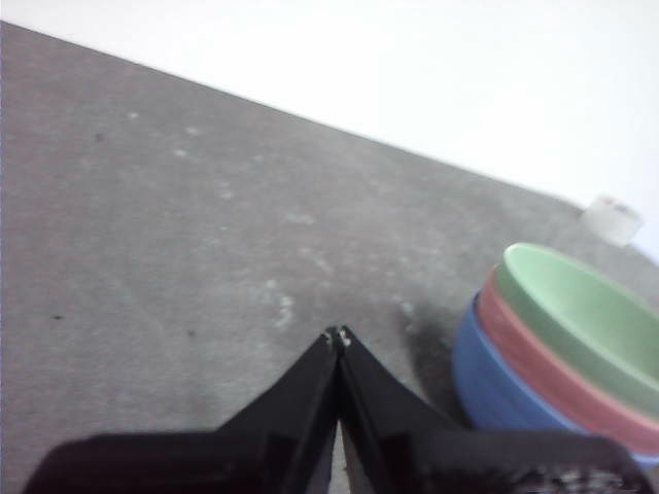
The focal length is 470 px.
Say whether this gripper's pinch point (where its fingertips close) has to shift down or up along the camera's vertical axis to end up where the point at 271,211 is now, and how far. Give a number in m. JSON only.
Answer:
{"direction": "up", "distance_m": 0.064}

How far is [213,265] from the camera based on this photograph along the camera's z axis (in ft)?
1.186

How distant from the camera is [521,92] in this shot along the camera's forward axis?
92.7cm

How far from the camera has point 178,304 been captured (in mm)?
310

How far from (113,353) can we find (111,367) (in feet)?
0.034

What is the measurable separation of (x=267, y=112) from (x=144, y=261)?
0.471 m

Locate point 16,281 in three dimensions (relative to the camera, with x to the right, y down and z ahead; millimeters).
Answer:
(-186, 20, 272)

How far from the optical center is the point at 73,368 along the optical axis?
24.1 cm

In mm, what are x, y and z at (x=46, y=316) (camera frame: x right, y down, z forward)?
(-161, 38, 261)

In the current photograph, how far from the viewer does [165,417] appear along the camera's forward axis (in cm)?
24.0

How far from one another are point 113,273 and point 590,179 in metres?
1.145

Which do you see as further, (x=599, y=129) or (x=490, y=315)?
(x=599, y=129)

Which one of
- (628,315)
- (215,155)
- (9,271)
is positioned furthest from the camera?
(215,155)

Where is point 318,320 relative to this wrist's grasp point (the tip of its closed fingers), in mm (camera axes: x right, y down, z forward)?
(-14, 29, 225)

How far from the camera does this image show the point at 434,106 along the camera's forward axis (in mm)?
890

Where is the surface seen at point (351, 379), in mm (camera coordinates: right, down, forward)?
(3, 28, 99)

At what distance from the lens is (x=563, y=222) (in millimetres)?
945

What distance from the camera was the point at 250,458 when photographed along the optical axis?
0.175ft

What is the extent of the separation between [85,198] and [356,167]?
0.416 metres

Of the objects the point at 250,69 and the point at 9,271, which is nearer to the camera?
the point at 9,271

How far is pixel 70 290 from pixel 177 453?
0.884ft

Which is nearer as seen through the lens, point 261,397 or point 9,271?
point 261,397

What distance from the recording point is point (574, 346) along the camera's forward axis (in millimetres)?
243

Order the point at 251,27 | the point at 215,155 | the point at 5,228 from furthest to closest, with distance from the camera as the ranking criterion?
the point at 251,27 > the point at 215,155 > the point at 5,228

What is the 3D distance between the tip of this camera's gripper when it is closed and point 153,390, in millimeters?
160

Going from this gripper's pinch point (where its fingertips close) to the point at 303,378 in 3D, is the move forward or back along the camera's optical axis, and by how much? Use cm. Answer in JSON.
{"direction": "back", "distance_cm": 3.5}

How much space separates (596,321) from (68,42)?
716 mm
